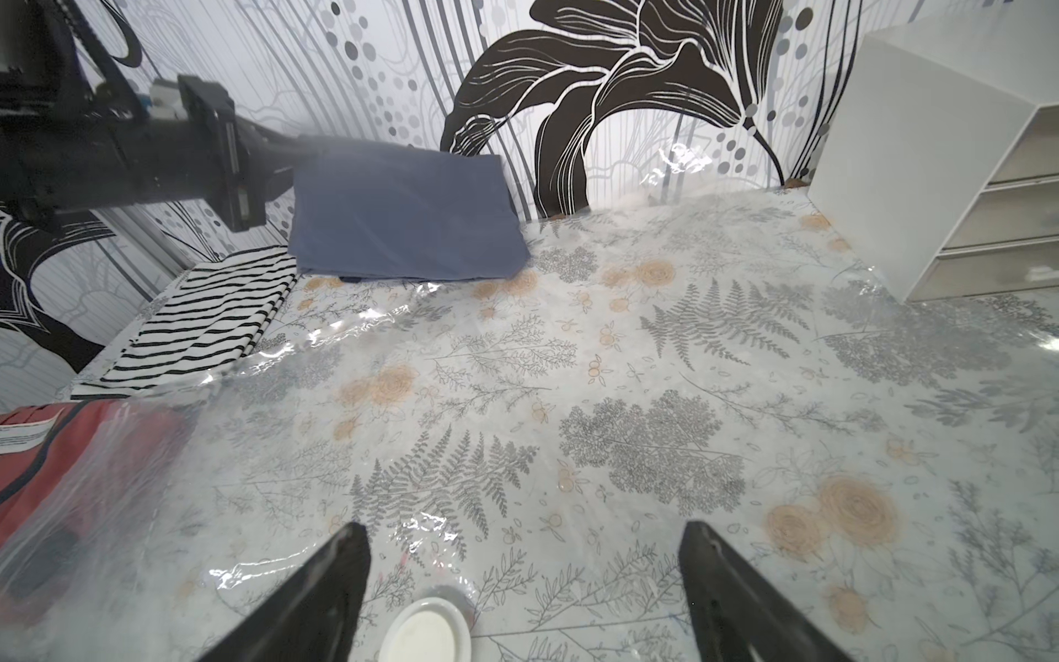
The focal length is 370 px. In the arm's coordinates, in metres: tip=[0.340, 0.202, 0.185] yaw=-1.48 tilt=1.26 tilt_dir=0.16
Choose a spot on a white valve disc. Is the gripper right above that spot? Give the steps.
White valve disc: pixel (427, 630)
Where the gripper would land: (592, 647)
Error right in the picture ~ -0.101 m
Error up in the picture ~ 0.008 m
Picture right, in the arm's axes = (cos(yaw), sin(yaw)) = (cos(-1.48), sin(-1.48)) = (0.091, -0.996)
Picture up, in the arm's axes = (-sin(yaw), cos(yaw)) = (0.996, 0.091)
Move = error right * picture right + error up * picture up = -0.101 * (0.091, -0.996) + 0.008 * (0.996, 0.091) = (-0.001, 0.101) m
Goal = tip + move = (0.340, 0.202) + (-0.001, 0.101) = (0.339, 0.303) m
Distance to move = sqrt((-0.001)**2 + 0.101**2) = 0.101 m
Lined up (within 0.02 m)? 0.101 >= 0.02, so no
